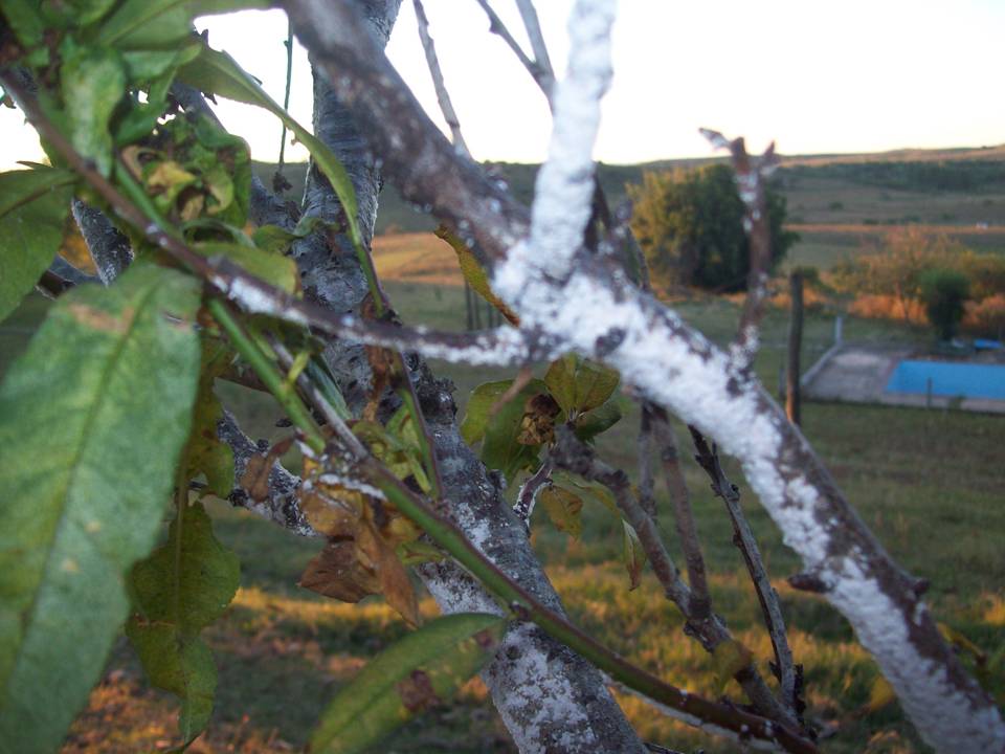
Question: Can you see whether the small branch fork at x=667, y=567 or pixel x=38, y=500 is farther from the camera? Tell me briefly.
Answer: Looks like the small branch fork at x=667, y=567.

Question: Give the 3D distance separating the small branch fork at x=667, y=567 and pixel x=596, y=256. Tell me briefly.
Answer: 23.7 centimetres or so.

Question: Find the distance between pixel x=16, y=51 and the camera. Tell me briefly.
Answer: Estimated at 66.9 centimetres.

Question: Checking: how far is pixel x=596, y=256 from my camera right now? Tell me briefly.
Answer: About 64.4 centimetres.

